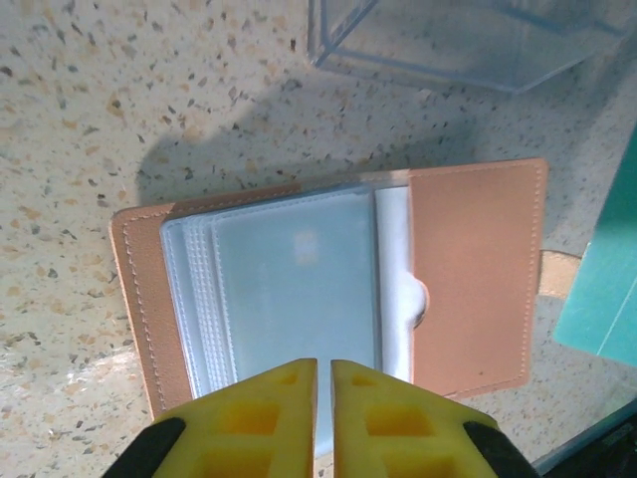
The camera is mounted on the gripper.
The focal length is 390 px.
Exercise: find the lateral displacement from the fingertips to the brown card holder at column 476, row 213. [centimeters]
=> 5.8 cm to the right or so.
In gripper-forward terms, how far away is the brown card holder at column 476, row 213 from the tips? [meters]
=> The brown card holder at column 476, row 213: 0.070 m.
